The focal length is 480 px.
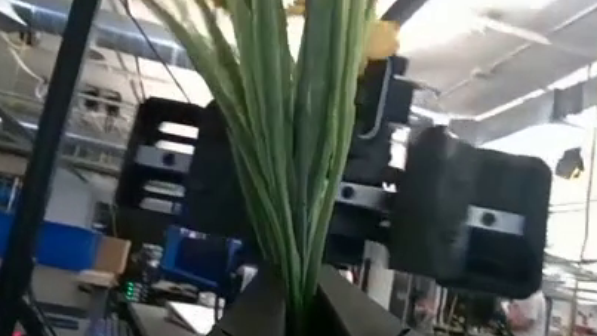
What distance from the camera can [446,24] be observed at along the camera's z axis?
367.7cm

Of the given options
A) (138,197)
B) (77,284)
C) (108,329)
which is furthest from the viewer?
(77,284)

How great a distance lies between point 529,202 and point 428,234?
5.2cm

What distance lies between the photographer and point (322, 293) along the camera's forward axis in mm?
93

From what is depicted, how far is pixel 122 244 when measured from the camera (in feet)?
8.53

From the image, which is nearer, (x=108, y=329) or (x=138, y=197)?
(x=138, y=197)

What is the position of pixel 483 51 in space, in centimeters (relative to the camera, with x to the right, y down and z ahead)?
(139.7, -88.3, 388.1)

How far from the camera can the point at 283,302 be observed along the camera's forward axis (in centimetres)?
8.4

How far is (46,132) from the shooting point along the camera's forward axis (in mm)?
728

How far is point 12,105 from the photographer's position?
439.3cm

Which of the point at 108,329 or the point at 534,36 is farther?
the point at 534,36

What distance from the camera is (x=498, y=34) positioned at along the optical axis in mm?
3711

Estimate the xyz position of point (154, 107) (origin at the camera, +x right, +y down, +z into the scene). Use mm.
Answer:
(-68, -29, 224)

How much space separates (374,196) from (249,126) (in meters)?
0.12

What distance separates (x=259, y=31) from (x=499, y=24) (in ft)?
12.80

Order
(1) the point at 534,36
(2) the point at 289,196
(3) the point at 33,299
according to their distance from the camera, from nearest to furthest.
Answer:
1. (2) the point at 289,196
2. (3) the point at 33,299
3. (1) the point at 534,36

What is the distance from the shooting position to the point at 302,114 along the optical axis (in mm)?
109

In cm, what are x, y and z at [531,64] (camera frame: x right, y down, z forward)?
(177.9, -79.0, 394.9)

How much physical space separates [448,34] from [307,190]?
12.981 ft

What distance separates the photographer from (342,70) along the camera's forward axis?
4.27 inches

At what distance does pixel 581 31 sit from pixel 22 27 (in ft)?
13.27

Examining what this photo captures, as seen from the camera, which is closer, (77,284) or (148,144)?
(148,144)

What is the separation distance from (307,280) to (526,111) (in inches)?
189.68
